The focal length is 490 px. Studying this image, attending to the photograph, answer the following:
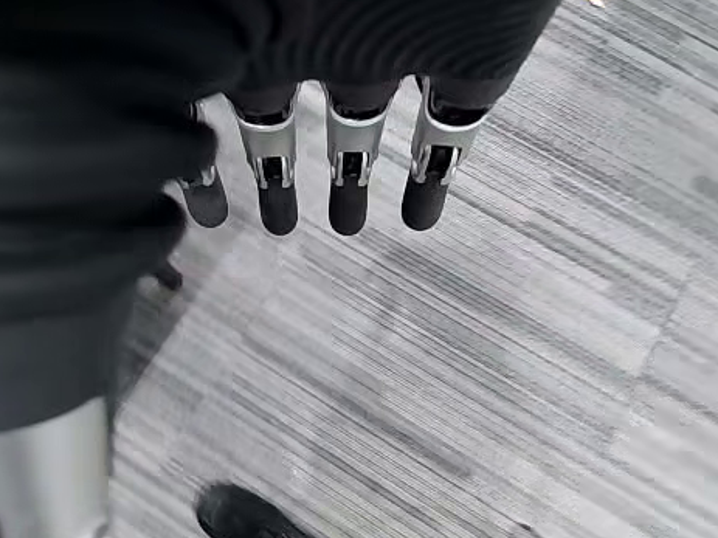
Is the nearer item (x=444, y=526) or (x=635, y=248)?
(x=444, y=526)

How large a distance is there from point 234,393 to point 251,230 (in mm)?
216

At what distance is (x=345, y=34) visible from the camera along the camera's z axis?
0.08m

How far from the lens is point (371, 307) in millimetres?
635

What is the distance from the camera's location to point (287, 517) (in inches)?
21.65

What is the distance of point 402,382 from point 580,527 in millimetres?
275

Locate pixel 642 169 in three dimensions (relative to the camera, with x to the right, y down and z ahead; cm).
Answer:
(38.3, -13.1, 73.5)

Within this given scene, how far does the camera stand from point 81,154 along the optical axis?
0.05m

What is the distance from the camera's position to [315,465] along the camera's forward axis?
0.57 metres

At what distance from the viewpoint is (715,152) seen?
75.5 cm

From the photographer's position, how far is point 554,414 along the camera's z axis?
628 millimetres

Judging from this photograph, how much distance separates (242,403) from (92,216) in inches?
22.43

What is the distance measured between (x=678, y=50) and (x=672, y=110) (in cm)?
9.7

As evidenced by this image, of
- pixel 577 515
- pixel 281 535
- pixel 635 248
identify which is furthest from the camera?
pixel 635 248

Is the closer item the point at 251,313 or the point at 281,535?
the point at 281,535

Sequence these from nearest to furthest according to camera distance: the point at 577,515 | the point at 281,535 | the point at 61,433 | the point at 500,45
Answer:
the point at 61,433 < the point at 500,45 < the point at 281,535 < the point at 577,515

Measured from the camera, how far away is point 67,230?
5.1cm

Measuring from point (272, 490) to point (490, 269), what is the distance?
0.40 metres

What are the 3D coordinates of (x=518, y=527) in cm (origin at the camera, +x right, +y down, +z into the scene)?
(19.3, 31.4, 58.3)

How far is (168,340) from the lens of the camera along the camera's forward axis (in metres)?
0.59

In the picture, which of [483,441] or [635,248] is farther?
[635,248]

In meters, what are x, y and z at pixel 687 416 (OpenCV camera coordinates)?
(0.414, 0.189, 0.650)

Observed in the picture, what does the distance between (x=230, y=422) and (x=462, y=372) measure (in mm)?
301
